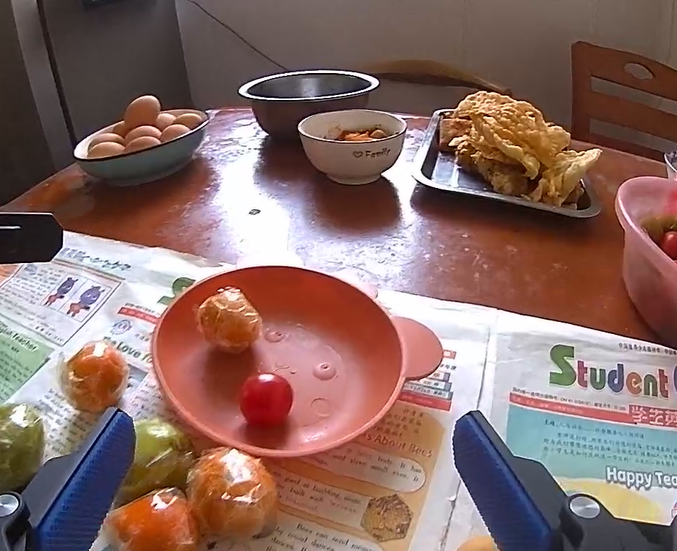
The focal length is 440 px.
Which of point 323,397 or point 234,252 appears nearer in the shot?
point 323,397

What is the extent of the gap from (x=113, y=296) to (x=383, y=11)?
3.719 ft

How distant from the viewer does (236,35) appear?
1.17 meters

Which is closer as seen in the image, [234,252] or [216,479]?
[216,479]

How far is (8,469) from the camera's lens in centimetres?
16.4

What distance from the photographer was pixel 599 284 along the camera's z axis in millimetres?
322

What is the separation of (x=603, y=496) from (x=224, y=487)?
0.644 feet

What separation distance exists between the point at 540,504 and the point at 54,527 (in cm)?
9.7

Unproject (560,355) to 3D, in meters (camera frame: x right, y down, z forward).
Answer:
(0.147, 0.050, 0.256)

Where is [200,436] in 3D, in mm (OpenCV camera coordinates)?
(-76, 89, 220)

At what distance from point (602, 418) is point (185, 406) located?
245 mm

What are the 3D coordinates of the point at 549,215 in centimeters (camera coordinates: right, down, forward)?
(21.7, -6.3, 40.6)

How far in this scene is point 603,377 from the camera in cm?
23.9

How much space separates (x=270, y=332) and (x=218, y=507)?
13.6cm

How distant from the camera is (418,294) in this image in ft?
1.04

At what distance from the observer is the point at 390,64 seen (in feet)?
3.82

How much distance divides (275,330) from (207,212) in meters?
0.20

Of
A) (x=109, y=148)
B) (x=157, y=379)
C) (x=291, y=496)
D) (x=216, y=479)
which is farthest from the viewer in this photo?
(x=109, y=148)

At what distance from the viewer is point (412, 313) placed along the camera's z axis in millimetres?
296

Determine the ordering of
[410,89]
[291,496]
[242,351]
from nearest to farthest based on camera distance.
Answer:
[291,496] → [242,351] → [410,89]

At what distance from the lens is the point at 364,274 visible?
1.099 feet

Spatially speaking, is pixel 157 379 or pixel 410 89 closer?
pixel 157 379

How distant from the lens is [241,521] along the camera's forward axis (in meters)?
0.16
